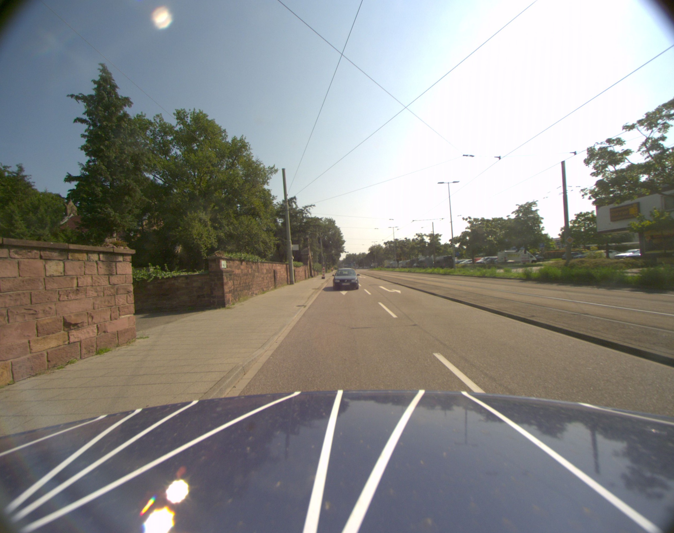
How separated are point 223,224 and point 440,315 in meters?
24.4

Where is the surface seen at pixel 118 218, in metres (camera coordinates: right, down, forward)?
(-9.93, -2.16, 11.15)

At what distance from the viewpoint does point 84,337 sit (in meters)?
4.24

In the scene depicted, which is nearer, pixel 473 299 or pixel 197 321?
pixel 197 321

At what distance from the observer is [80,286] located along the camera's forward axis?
4270 millimetres

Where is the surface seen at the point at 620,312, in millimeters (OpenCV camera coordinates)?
(7717, 1250, 6414)

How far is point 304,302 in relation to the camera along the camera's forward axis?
11.3 m

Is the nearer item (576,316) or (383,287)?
(576,316)

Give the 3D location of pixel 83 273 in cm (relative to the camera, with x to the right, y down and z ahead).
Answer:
(-446, 13, 431)

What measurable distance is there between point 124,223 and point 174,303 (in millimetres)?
4996

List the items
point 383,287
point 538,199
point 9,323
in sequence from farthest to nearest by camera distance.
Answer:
point 538,199 → point 383,287 → point 9,323

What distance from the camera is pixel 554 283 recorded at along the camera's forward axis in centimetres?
1268

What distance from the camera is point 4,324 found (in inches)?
129

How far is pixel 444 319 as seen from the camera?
23.7ft

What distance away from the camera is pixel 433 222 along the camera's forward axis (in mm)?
57068

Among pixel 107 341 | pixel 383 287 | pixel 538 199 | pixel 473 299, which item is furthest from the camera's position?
pixel 538 199

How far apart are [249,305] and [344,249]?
6555cm

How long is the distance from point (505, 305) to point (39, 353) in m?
11.4

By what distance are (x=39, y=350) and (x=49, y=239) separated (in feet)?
68.5

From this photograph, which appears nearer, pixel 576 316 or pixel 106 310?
pixel 106 310

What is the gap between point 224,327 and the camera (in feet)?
23.0

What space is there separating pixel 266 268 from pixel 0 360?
12737 mm

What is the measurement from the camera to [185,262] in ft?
129
